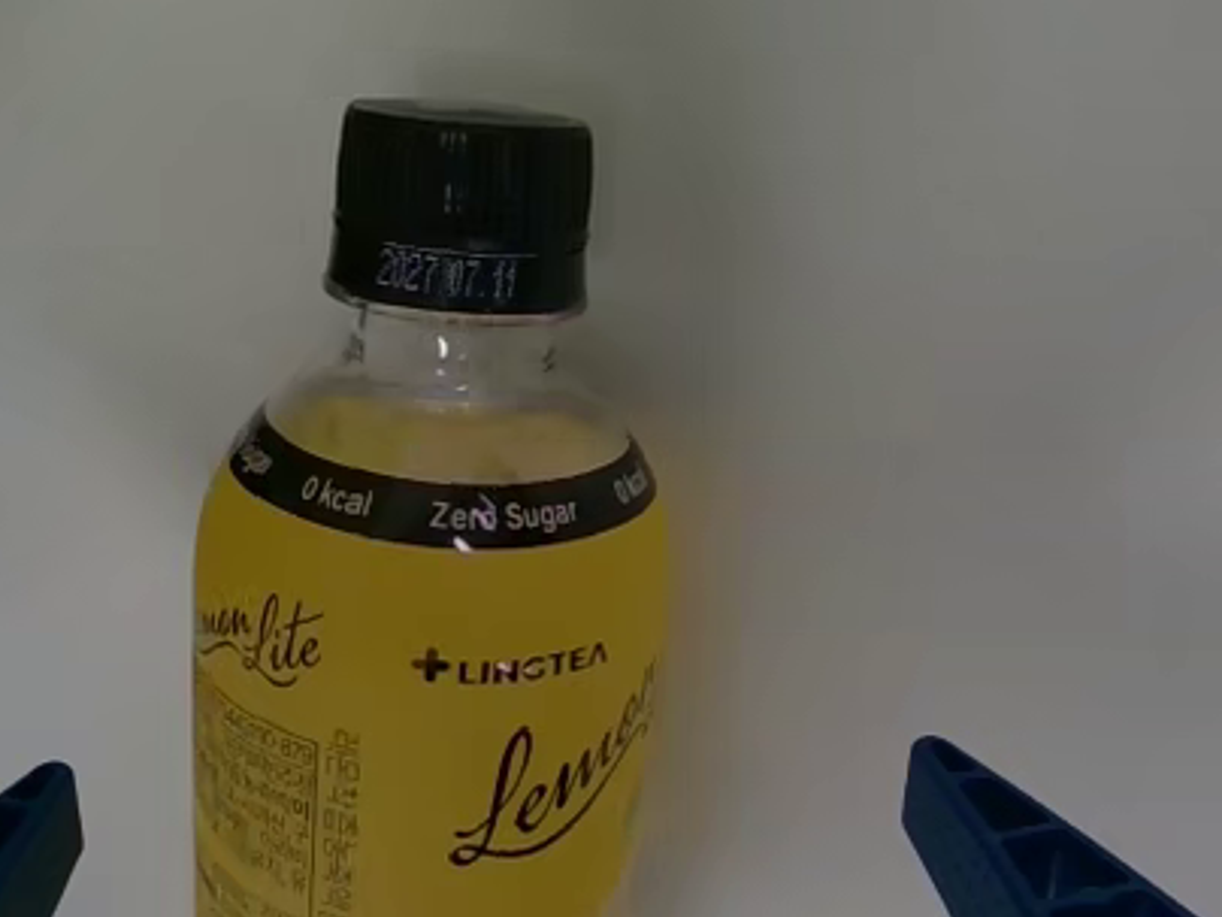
Quick one: is the black cap under 5 centimeters wide? (yes/no) Answer: yes
Camera distance of the black cap? Answer: 13.4 centimeters
Report the depth value at the yellow bottle at x=431, y=624. Answer: 13.1 centimeters
